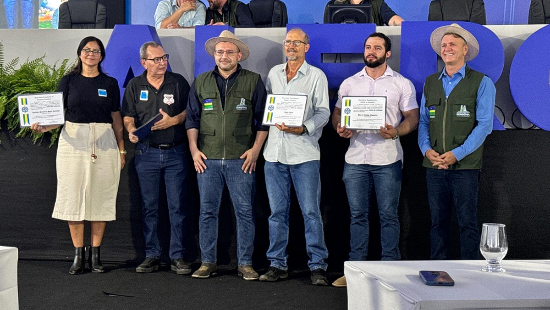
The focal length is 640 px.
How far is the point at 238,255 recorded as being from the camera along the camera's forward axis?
172 inches

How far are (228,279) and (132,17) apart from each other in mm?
5143

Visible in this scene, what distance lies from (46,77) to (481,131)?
321 cm

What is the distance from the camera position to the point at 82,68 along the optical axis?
439cm

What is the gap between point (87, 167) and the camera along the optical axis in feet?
14.3

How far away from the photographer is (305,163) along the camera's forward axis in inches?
164

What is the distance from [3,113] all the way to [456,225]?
3.38m

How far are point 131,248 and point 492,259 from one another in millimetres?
3237

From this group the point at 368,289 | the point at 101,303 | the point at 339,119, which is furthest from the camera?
the point at 339,119

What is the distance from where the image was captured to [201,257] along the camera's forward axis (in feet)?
14.4

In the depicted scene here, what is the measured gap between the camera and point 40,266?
4613 mm

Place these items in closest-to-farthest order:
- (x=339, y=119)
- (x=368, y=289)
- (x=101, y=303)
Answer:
(x=368, y=289) → (x=101, y=303) → (x=339, y=119)

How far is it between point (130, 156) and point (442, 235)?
2.28 meters

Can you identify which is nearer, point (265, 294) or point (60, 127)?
point (265, 294)

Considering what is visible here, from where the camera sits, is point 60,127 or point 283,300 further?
point 60,127

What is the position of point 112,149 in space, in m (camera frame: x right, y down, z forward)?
(-1.12, -0.04, 4.41)

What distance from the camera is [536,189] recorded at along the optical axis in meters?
4.45

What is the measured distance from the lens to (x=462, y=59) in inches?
161

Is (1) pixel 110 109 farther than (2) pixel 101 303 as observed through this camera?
Yes

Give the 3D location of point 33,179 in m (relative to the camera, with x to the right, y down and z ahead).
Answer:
(-1.81, 0.18, 4.81)

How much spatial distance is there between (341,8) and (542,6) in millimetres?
1875

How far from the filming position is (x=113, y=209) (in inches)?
175

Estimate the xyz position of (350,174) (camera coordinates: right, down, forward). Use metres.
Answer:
(0.49, 0.13, 4.21)
